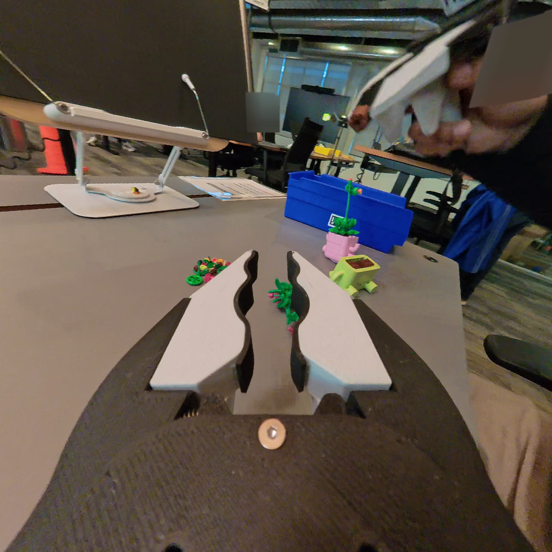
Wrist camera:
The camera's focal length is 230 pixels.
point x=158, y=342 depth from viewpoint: 76mm.
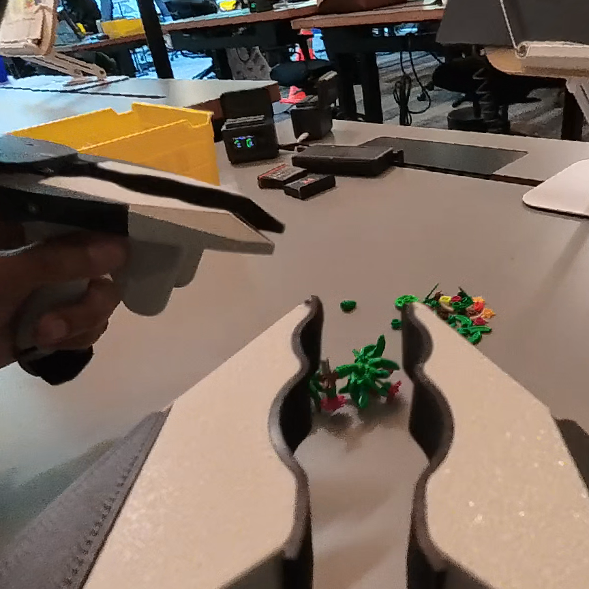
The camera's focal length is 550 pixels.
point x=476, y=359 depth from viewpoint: 104mm.
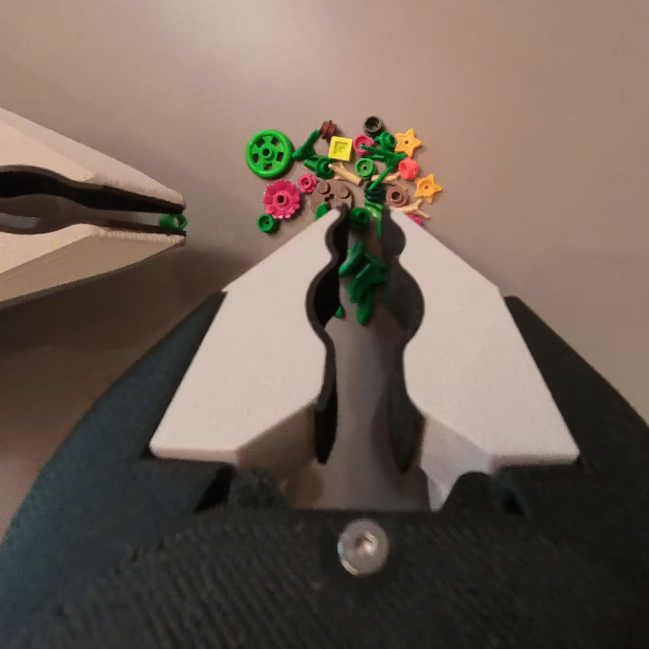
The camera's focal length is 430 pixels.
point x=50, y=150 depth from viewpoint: 118mm.
